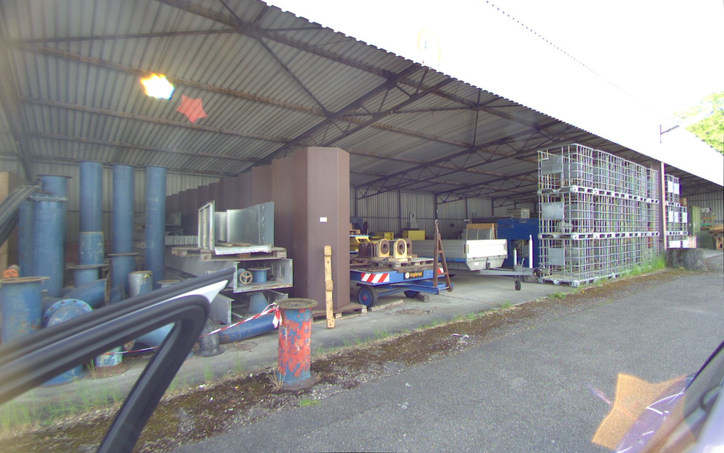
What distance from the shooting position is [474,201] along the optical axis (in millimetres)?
30761

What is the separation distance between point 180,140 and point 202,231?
793 centimetres

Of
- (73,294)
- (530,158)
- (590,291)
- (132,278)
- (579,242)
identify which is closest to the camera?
(73,294)

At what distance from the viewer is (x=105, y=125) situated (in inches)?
459

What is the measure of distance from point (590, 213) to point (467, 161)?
1015 centimetres

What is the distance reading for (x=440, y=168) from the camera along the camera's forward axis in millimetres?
17789

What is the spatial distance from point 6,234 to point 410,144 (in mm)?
13138

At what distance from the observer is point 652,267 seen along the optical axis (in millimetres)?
12333

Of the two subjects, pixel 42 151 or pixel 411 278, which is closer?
pixel 411 278

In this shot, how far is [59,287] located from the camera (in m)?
5.15

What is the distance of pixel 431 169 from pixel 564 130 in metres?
8.23

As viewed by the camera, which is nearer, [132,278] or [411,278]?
[132,278]

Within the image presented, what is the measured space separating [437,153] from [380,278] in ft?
41.2

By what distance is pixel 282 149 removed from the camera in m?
14.4

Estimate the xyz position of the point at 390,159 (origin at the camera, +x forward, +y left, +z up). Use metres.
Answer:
(18.15, -1.59, 2.91)

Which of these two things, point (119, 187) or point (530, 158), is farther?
point (530, 158)

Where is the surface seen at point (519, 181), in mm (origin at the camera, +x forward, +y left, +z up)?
(26262, -11349, 2787)

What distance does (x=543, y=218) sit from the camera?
34.4ft

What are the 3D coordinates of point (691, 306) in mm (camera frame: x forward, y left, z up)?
(7158, -6385, -1550)

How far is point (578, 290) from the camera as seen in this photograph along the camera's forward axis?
8.59 metres

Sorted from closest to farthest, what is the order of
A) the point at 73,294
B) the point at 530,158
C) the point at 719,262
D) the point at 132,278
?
the point at 73,294, the point at 132,278, the point at 719,262, the point at 530,158

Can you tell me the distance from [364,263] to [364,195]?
1536cm

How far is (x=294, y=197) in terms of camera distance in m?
6.32
